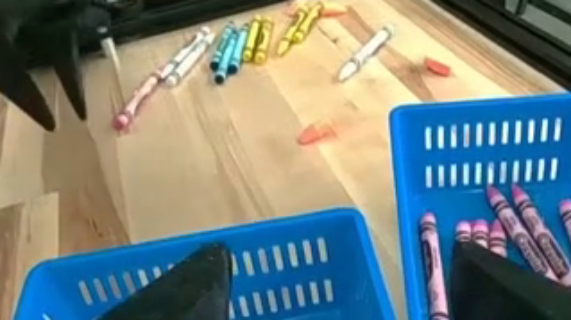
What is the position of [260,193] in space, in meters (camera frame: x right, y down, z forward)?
(-0.016, 0.022, 0.371)

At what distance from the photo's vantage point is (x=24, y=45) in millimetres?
349

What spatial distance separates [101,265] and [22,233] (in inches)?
5.43

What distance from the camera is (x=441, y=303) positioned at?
0.273 metres

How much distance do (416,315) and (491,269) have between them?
135 mm

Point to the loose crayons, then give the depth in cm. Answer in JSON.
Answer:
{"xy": [249, 38], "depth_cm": 53.9}

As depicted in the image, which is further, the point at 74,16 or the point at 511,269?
the point at 74,16

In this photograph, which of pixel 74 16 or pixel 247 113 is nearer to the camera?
pixel 74 16

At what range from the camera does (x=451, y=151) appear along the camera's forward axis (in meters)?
0.329

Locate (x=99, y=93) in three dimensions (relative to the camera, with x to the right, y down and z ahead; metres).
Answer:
(-0.161, -0.058, 0.507)

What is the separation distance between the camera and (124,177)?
1.325 ft

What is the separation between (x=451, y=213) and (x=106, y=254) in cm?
18.8

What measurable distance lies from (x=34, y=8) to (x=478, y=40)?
344mm

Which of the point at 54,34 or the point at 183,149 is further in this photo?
the point at 183,149

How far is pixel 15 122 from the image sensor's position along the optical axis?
1.596ft

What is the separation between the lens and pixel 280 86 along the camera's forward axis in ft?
1.549

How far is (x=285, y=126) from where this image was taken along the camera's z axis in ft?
1.400

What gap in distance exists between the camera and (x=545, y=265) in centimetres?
28.6
